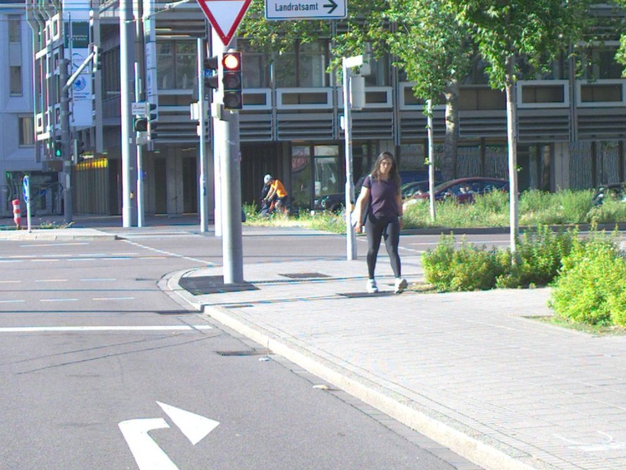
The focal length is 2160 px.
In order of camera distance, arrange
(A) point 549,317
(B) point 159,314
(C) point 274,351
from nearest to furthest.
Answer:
(C) point 274,351 < (A) point 549,317 < (B) point 159,314

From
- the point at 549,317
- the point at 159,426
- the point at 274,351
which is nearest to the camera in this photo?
the point at 159,426

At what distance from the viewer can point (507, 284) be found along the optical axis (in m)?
25.9

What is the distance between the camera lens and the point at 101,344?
2030 cm

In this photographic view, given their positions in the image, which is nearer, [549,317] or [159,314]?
[549,317]

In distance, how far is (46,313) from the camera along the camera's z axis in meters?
25.3

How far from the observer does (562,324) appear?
68.0 feet

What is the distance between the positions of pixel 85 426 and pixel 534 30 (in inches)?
559

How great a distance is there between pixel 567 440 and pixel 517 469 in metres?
0.87

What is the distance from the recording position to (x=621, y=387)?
14.5 m

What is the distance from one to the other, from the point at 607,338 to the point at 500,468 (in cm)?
704

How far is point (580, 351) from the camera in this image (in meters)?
17.4

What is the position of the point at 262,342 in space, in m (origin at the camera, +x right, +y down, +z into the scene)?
(-0.49, 1.03, 20.97)

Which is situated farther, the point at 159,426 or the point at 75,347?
the point at 75,347

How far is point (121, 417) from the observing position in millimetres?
14265

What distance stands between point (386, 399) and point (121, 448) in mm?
2841

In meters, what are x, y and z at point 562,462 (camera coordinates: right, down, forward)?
(1.29, 1.16, 11.18)

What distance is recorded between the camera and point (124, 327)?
22.8 meters

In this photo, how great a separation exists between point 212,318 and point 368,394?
868 centimetres

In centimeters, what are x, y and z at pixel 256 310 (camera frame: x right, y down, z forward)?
(-62, 83, 2389)

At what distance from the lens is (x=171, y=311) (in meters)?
25.4

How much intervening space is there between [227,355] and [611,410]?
672 centimetres
